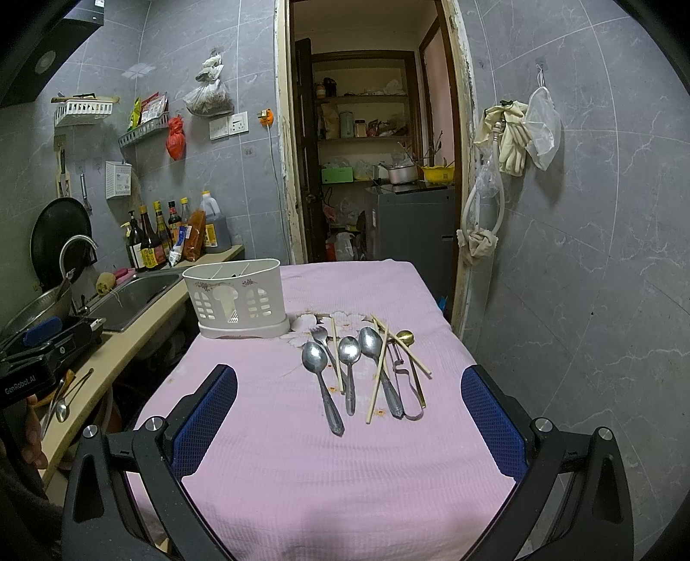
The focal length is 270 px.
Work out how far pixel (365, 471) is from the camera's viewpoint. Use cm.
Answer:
Its depth is about 22.6 cm.
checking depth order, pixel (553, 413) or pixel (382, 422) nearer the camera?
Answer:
Pixel (382, 422), by the look of it.
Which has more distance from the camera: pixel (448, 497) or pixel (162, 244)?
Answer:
It's pixel (162, 244).
